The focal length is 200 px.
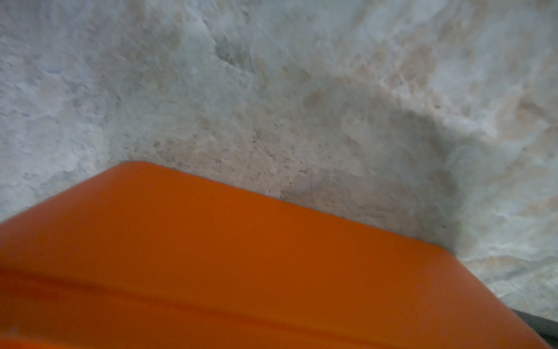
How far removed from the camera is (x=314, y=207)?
91 mm

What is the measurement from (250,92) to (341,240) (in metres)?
0.063

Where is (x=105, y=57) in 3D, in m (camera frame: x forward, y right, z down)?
(0.068, -0.059, -0.039)

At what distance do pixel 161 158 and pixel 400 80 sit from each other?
97 millimetres

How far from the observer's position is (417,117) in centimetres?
7.6

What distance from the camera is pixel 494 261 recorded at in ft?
0.342

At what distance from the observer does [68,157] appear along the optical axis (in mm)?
80

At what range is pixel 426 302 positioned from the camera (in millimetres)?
62

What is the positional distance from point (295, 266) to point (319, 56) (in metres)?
0.065

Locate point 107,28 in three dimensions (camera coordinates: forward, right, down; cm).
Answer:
(6.5, -5.5, -4.7)

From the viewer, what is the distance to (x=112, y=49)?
6.7cm

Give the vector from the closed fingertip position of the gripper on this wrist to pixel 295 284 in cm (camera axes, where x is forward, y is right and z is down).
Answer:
(-4.2, 0.6, -2.5)

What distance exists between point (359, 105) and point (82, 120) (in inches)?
4.17

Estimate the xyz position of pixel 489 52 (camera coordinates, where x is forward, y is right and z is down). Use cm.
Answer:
(6.8, 7.5, -4.1)

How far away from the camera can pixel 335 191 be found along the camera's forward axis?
88mm

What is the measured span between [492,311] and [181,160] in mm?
127

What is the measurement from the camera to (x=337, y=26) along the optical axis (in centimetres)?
6.5

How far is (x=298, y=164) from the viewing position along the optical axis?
83 mm

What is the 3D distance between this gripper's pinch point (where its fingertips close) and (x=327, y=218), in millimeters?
43

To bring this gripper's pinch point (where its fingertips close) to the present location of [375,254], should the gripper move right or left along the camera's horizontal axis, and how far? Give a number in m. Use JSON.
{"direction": "right", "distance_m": 0.039}
